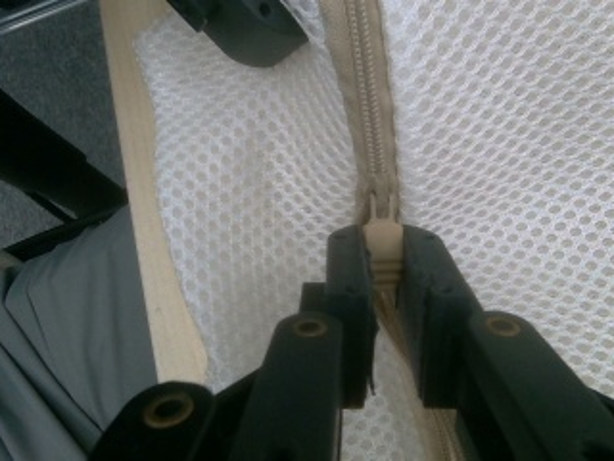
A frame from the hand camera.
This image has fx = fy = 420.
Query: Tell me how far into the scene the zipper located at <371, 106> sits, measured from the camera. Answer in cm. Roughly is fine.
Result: ~10 cm
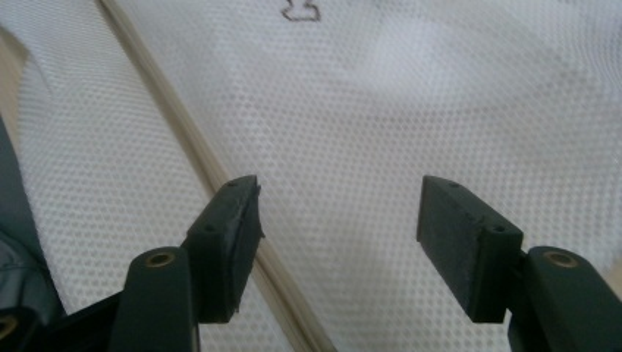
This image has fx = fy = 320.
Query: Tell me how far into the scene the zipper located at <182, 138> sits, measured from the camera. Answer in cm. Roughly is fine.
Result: ~18 cm
